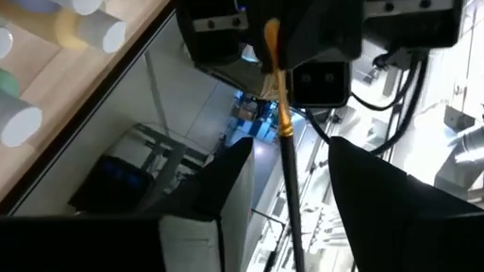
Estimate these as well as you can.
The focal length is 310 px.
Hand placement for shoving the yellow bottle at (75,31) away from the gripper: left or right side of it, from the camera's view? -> Right.
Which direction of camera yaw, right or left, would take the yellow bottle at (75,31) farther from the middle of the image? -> Right.
